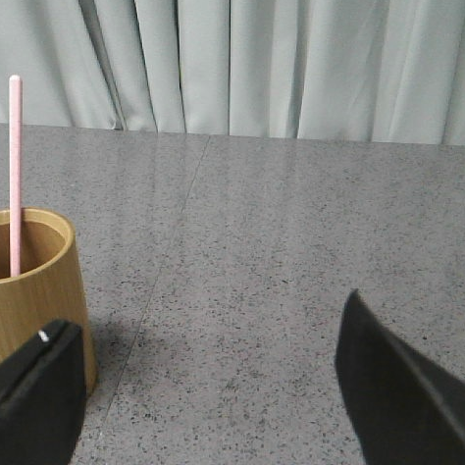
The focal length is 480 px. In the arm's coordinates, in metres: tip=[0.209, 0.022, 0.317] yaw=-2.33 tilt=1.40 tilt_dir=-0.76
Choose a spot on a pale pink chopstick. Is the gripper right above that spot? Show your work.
Pale pink chopstick: at (16, 175)
Spot straight below the gripper: below the picture
Gap right in the picture ≈ -0.124 m
Gap up in the picture ≈ 0.200 m
Picture right, in the arm's axes = (cos(yaw), sin(yaw)) = (cos(-2.33), sin(-2.33)) = (-0.688, -0.725)
Picture up, in the arm's axes = (-sin(yaw), cos(yaw)) = (0.725, -0.688)
Move = gap right × picture right + gap up × picture up = -0.124 × (-0.688, -0.725) + 0.200 × (0.725, -0.688) = (0.230, -0.048) m
Goal = tip + move = (0.209, 0.022) + (0.230, -0.048) = (0.439, -0.026) m
Distance to move = √(0.230² + (-0.048)²) = 0.235 m
Lined up (within 0.02 m)? 0.235 ≥ 0.02, so no
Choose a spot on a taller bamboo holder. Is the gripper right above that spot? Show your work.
Taller bamboo holder: at (10, 293)
Spot straight below the gripper: below the picture
Gap right in the picture ≈ -0.113 m
Gap up in the picture ≈ 0.130 m
Picture right, in the arm's axes = (cos(yaw), sin(yaw)) = (cos(-2.33), sin(-2.33)) = (-0.688, -0.725)
Picture up, in the arm's axes = (-sin(yaw), cos(yaw)) = (0.725, -0.688)
Move = gap right × picture right + gap up × picture up = -0.113 × (-0.688, -0.725) + 0.130 × (0.725, -0.688) = (0.172, -0.008) m
Goal = tip + move = (0.209, 0.022) + (0.172, -0.008) = (0.381, 0.014) m
Distance to move = √(0.172² + (-0.008)²) = 0.172 m
Lined up (within 0.02 m)? 0.172 ≥ 0.02, so no
